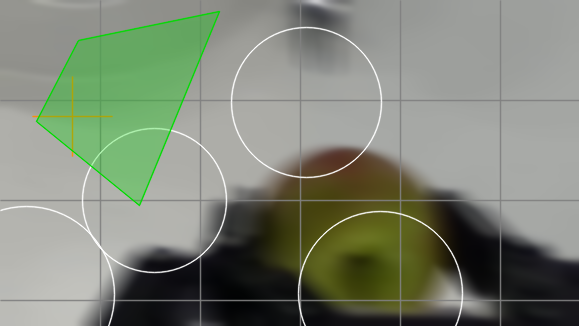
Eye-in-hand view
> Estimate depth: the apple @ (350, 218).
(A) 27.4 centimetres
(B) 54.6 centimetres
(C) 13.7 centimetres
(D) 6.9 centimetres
C
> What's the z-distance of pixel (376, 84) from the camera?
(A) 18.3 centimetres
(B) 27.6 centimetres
B
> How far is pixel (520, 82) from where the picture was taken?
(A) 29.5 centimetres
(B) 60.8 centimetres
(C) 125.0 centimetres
A
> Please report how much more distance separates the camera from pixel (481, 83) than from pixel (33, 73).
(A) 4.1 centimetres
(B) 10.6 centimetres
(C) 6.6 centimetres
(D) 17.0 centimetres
C
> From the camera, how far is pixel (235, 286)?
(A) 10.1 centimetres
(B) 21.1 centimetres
A
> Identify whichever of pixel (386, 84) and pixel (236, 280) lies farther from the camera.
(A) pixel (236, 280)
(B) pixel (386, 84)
B
